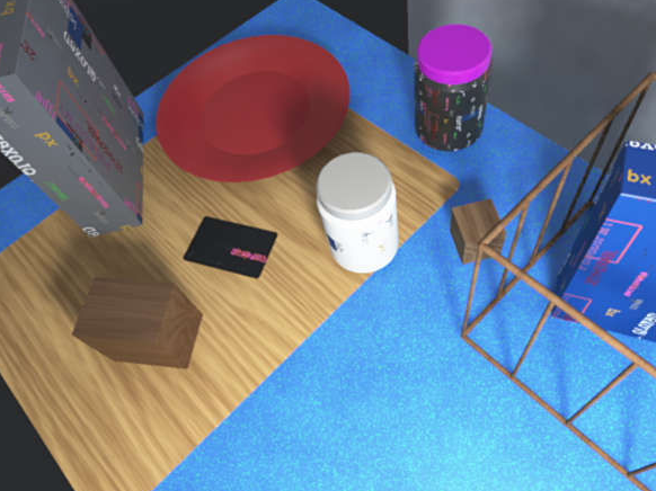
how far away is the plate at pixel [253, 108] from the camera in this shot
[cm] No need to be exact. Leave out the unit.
63
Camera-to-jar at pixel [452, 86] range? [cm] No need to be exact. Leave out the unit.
49
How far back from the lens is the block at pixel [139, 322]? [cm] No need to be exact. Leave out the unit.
44
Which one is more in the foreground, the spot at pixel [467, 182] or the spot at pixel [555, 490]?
spot at pixel [555, 490]
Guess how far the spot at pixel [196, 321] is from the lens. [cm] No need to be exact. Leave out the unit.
50
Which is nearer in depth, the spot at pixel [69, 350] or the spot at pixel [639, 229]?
spot at pixel [639, 229]
